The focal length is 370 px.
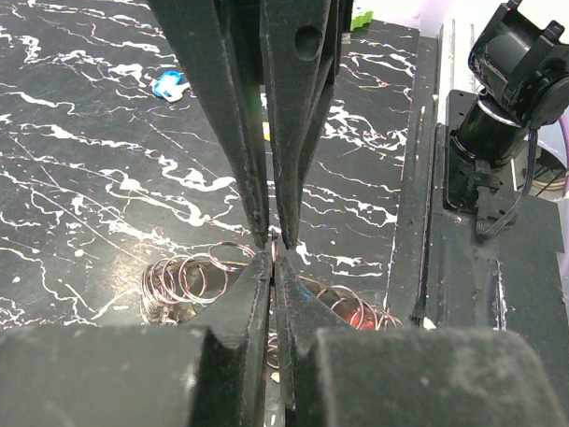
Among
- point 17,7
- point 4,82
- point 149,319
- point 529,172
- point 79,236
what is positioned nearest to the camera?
point 149,319

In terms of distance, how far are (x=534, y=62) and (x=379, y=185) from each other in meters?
0.160

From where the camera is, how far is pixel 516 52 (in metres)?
0.305

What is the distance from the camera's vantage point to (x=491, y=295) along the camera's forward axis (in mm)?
317

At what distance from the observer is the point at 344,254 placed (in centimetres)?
32.5

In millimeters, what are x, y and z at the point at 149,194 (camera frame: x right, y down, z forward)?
(-127, -18, 343)

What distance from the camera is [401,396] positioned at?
3.0 cm

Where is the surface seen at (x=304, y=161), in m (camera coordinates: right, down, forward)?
(0.007, -0.019, 0.135)

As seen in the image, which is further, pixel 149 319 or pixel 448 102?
pixel 448 102

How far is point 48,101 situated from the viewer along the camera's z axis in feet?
1.333

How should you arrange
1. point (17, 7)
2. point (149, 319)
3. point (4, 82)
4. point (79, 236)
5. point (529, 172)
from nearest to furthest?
point (149, 319) < point (79, 236) < point (529, 172) < point (4, 82) < point (17, 7)

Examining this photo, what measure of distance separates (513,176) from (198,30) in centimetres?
39.9

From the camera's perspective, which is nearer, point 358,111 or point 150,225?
point 150,225

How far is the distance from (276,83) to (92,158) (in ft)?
1.037

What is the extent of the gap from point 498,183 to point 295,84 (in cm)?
34.7

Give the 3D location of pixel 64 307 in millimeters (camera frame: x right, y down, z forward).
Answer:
(-169, 73, 275)

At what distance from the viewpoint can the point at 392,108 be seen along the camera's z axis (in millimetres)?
451

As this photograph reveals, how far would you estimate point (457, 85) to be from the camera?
492mm

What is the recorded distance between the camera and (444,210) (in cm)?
36.9

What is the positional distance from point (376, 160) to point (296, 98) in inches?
11.76

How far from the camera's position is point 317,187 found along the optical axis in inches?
14.47

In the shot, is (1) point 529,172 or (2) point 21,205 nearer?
(2) point 21,205

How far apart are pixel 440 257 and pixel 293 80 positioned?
27.8 cm
